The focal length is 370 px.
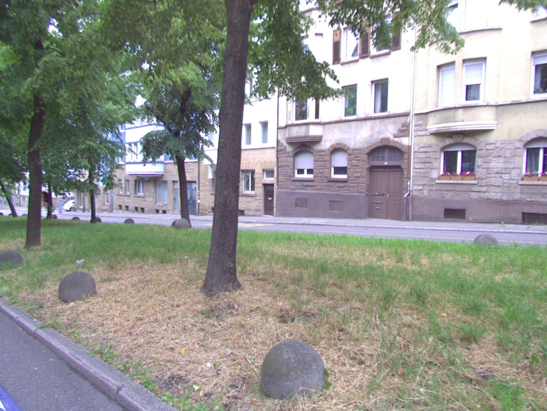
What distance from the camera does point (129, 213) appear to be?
3807 centimetres

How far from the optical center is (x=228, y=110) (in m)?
4.49

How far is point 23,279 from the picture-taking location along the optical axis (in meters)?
6.81

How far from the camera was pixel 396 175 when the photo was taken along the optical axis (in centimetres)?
1897

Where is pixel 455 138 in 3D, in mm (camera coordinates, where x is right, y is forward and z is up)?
(8248, 16530, 2940)

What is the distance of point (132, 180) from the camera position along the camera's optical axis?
37495 mm

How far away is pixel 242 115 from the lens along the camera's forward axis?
4.58m

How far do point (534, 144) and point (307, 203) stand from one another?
38.0 ft

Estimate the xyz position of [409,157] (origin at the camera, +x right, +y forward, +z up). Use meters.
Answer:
(6.70, 18.10, 2.30)

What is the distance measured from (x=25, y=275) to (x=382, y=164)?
16.5 metres

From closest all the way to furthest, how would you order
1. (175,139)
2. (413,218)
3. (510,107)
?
(175,139) → (510,107) → (413,218)

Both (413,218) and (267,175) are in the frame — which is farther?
(267,175)

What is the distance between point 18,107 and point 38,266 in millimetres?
5268

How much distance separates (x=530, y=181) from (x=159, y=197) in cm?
2924

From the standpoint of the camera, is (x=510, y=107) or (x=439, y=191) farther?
(x=439, y=191)

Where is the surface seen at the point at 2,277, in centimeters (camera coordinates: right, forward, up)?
(-510, 709, -131)

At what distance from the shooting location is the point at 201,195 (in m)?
29.8

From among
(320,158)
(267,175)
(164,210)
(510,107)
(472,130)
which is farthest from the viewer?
(164,210)

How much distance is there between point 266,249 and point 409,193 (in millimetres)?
12414

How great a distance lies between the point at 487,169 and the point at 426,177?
259cm

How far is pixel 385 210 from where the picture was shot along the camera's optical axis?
19499 mm

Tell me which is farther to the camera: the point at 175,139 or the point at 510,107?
the point at 510,107

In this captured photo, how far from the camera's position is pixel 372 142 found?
19.4 meters
